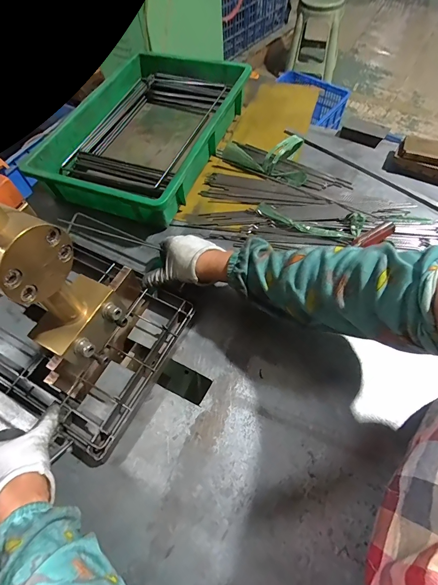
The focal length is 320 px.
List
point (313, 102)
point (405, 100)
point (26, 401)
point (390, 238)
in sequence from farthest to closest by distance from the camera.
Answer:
point (405, 100) > point (313, 102) > point (390, 238) > point (26, 401)

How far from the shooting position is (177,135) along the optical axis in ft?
2.255

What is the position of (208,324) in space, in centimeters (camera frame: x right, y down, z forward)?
(-1.6, 4.8, 48.0)

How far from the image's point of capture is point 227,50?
2.196 m

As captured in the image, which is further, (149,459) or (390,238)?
(390,238)

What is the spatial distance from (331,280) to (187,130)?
530 millimetres

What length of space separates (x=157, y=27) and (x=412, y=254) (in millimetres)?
1242

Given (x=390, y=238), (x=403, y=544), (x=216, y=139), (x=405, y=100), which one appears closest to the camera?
(x=403, y=544)

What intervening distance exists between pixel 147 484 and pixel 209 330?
209 mm

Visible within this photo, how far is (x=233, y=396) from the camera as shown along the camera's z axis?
0.420m

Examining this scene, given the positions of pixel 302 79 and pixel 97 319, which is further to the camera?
pixel 302 79

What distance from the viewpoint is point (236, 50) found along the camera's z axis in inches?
87.84

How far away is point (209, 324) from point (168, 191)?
0.221m

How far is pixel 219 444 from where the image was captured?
39.1 cm

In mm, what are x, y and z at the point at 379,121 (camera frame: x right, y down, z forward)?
(990, -1054, 1965)

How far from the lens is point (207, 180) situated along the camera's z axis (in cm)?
61.8

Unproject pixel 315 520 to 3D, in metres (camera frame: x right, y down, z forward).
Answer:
(0.106, 0.249, 0.348)

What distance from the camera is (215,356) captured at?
17.61 inches

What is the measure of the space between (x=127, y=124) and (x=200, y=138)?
0.823ft

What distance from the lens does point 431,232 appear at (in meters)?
0.526

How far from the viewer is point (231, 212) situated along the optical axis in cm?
57.0

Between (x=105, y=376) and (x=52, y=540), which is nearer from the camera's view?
(x=52, y=540)

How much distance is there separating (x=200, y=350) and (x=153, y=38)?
1.214 metres
